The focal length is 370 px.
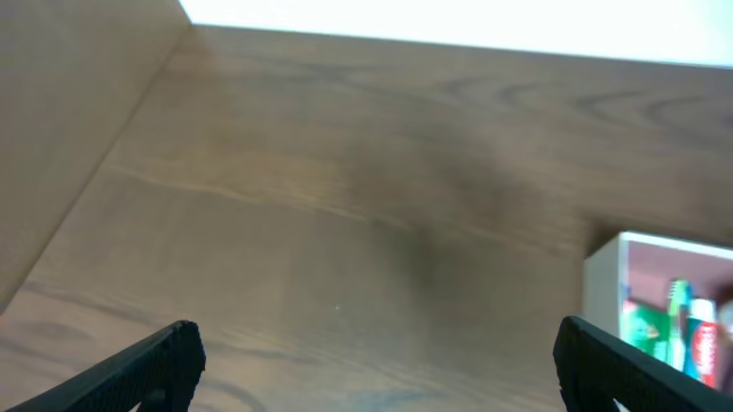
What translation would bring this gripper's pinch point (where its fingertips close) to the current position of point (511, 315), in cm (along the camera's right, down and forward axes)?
(16.4, 9.1, 33.0)

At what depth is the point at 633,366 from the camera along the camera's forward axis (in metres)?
0.064

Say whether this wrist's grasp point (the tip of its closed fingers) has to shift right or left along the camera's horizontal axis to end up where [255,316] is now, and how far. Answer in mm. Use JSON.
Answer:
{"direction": "left", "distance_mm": 138}

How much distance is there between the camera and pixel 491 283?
1.458 ft

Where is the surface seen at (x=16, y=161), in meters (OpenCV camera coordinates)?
(-0.452, -0.058, 0.472)

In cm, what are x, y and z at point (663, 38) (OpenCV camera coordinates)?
(43.3, -24.8, 54.0)

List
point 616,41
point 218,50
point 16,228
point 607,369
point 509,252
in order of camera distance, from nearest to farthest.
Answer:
point 607,369
point 509,252
point 16,228
point 616,41
point 218,50

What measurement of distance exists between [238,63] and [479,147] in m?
0.445

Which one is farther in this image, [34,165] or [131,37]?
[131,37]

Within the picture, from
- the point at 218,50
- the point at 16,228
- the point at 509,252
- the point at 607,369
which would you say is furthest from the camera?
the point at 218,50

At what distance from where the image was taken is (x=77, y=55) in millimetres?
518

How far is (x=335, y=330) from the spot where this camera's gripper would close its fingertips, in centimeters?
36.2

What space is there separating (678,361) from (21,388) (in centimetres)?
73.8

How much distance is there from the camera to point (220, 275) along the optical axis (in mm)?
484

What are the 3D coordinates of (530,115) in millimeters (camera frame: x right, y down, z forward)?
(239, -136, 548)

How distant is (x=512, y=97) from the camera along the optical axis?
56.6 cm

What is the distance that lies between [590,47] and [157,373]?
698 mm

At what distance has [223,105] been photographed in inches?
24.32

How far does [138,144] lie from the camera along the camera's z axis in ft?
1.966

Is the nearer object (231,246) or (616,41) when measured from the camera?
(231,246)

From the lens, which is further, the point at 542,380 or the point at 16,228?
the point at 16,228

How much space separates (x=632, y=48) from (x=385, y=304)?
54.1 centimetres

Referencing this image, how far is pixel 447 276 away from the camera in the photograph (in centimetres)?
45.3

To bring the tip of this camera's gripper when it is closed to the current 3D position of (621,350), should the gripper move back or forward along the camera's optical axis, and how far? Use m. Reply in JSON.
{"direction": "back", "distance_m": 0.028}

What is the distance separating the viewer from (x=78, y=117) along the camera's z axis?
538mm

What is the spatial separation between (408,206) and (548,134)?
0.230m

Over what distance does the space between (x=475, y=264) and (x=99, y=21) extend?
2.083 ft
